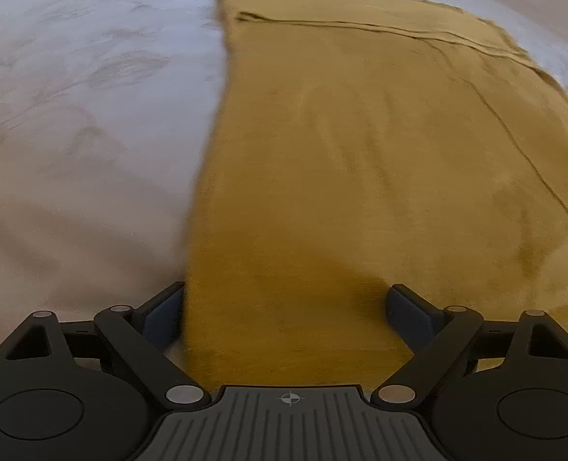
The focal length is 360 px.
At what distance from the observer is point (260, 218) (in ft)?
0.462

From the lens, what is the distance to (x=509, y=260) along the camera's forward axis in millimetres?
141

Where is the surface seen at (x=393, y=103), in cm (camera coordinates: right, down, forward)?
(6.8, -7.9, 20.4)

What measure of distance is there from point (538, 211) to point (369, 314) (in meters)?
0.123

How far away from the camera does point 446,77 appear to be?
0.800 ft

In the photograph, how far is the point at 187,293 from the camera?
0.402 ft

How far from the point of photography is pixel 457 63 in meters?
0.271

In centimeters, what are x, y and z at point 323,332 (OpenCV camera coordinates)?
(1.4, 3.6, 12.2)

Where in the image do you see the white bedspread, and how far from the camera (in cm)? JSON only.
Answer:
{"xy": [52, 116], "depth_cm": 16.2}

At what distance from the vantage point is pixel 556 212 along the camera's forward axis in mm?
162

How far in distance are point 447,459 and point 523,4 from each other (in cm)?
98.9

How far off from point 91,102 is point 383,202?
0.548 ft

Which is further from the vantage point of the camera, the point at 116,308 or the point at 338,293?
the point at 338,293

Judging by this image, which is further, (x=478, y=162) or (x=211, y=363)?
(x=478, y=162)

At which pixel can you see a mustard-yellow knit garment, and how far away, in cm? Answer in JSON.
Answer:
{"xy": [370, 154], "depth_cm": 17.0}

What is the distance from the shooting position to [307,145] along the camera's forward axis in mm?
169

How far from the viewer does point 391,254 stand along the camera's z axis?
137 mm

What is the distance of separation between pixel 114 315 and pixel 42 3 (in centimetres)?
45.4

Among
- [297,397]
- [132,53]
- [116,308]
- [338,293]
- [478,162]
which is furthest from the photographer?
[132,53]
